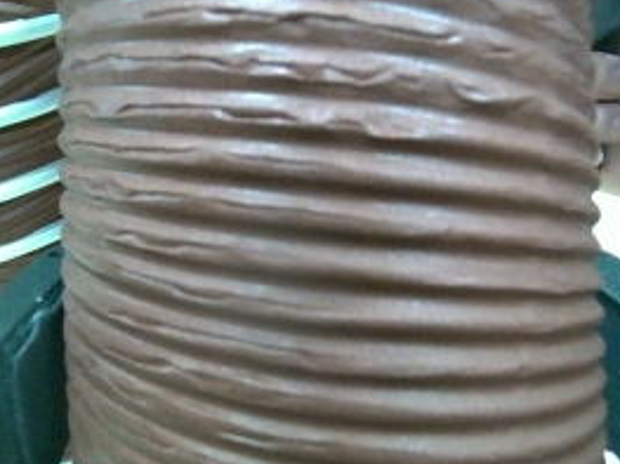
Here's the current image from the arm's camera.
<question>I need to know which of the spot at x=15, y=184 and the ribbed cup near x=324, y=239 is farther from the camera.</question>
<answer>The spot at x=15, y=184 lies farther out.</answer>
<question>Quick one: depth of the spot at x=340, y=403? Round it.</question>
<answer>Maybe 5 cm.</answer>
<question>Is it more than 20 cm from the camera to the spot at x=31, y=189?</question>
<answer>nope</answer>
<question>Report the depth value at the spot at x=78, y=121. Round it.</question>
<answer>That's 6 cm.</answer>
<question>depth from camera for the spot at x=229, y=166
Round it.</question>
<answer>Depth: 5 cm.</answer>
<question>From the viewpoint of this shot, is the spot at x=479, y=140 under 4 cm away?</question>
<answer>nope</answer>
